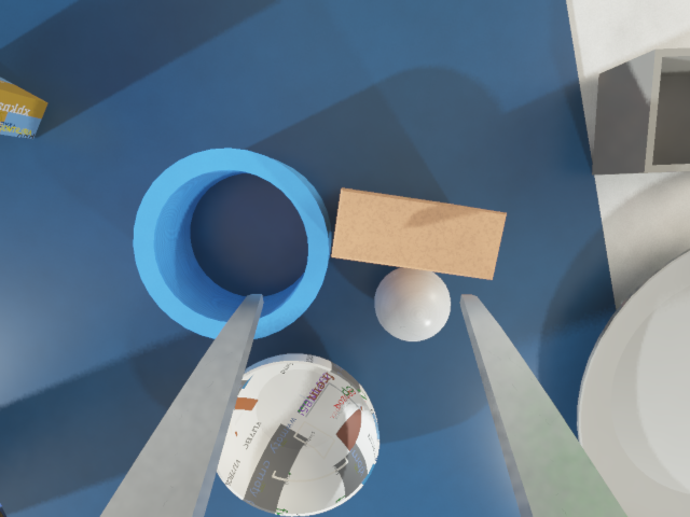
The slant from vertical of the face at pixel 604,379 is 70°.
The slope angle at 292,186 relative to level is 0°.
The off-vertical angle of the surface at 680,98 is 90°.
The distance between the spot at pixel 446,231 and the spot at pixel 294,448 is 18.6 centimeters.
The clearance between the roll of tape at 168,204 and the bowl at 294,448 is 1.8 centimeters.
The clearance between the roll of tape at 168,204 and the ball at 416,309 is 3.1 centimeters.
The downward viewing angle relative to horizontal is 80°.
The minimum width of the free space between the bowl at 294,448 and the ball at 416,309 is 3.3 centimeters.
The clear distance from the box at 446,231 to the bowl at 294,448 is 6.8 centimeters.
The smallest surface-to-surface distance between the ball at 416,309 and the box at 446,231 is 1.0 centimeters.
